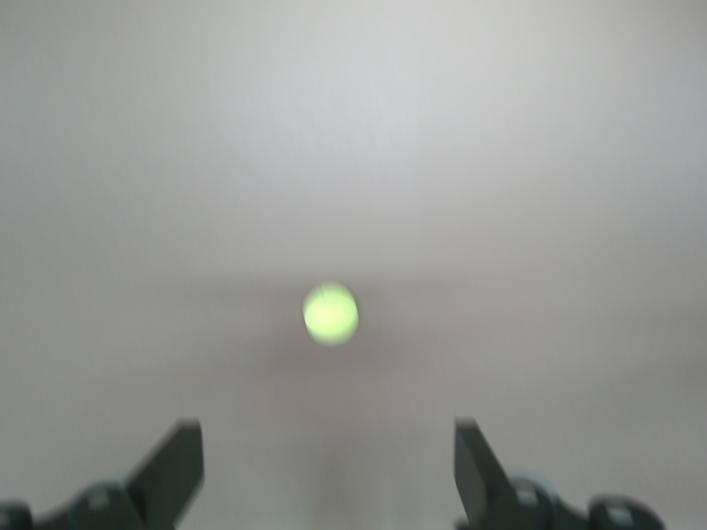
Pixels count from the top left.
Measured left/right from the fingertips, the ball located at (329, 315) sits 2.2 centimeters to the left.
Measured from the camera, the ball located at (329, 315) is 50.4 centimeters away.
